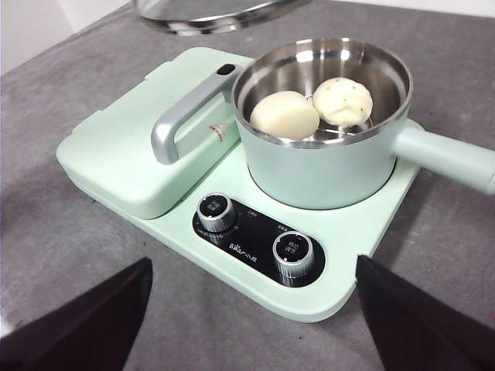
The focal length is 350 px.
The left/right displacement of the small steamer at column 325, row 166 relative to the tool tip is 2.2 in right.
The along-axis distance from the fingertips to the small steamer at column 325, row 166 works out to 6.3 in.
